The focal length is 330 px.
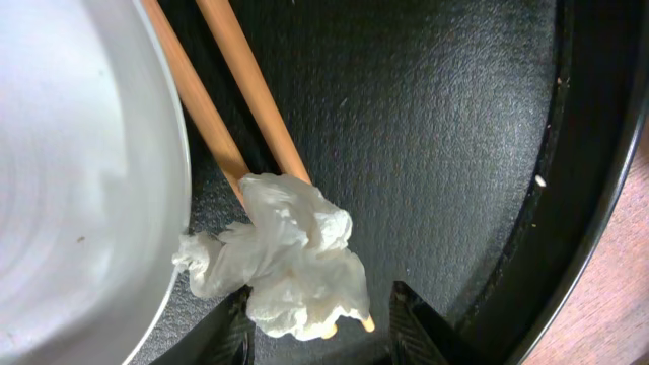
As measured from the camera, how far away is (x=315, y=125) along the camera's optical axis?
111mm

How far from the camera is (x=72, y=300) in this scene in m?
0.11

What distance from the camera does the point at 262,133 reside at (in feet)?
0.34

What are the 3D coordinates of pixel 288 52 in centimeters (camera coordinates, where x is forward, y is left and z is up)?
(10.2, 1.1, 4.1)

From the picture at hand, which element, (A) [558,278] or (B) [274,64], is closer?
(B) [274,64]

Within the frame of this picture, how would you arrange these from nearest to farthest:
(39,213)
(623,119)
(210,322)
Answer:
(210,322) < (39,213) < (623,119)

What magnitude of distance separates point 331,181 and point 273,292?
0.156ft

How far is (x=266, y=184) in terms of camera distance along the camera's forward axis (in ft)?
0.32

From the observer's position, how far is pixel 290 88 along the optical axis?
0.346 ft

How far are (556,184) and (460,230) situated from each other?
4.5 cm

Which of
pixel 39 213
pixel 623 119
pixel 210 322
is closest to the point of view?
pixel 210 322

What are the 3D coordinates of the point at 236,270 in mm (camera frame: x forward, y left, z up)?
(89, 24, -24)

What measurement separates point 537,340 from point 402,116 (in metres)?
0.12

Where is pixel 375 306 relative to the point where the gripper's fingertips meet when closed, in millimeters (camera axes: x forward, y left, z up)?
(45, -22, -19)

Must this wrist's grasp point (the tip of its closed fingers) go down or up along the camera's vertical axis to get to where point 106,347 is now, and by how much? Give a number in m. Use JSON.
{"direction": "down", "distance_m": 0.018}

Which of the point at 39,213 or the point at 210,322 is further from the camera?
the point at 39,213

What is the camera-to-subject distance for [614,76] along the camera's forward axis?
12.1 cm

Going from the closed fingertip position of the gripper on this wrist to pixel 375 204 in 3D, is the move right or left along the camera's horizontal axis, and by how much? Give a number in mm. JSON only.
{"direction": "right", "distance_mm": 20}

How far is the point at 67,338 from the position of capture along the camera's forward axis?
0.11 meters

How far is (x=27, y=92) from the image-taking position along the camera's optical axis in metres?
0.09

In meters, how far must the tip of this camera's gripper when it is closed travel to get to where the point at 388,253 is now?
0.05

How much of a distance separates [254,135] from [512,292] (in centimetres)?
13.3

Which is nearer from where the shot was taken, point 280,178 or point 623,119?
point 280,178

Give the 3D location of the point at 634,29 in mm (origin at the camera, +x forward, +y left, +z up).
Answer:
(114, -108, 54)

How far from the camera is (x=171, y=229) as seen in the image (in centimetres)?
10.5

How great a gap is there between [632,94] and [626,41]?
19mm

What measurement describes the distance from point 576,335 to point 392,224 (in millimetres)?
148
